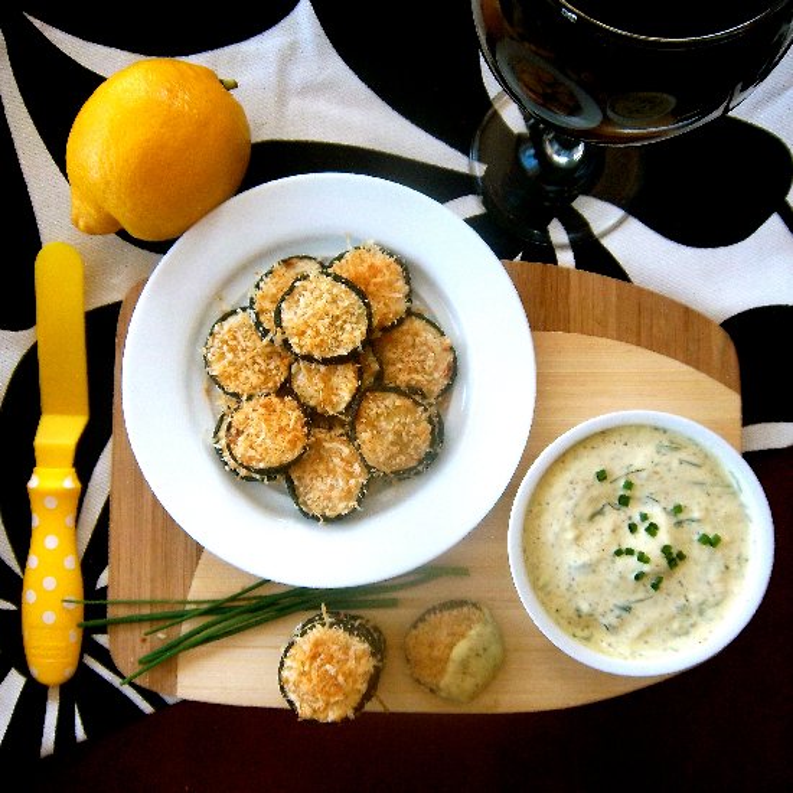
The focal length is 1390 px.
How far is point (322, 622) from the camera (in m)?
0.600
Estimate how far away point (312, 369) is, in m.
0.599
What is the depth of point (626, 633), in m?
0.559
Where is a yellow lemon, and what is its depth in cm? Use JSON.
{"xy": [156, 150], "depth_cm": 56.4}
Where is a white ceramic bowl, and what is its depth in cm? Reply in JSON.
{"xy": [640, 538], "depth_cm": 55.2}
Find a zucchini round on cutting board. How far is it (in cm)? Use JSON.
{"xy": [332, 666], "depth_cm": 58.4}
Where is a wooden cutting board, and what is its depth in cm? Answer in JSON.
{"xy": [571, 388], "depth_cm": 61.6}
